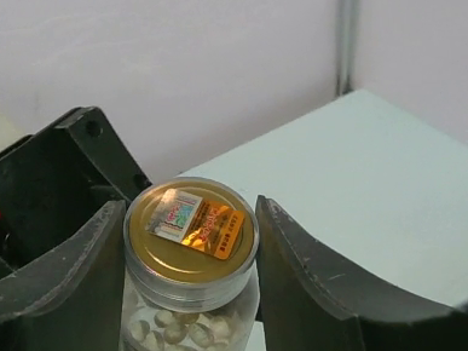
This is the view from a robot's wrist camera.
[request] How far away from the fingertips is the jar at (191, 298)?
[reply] approx 3.0 cm
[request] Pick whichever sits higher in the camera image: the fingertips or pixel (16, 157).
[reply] pixel (16, 157)
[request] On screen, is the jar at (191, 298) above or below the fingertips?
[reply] below
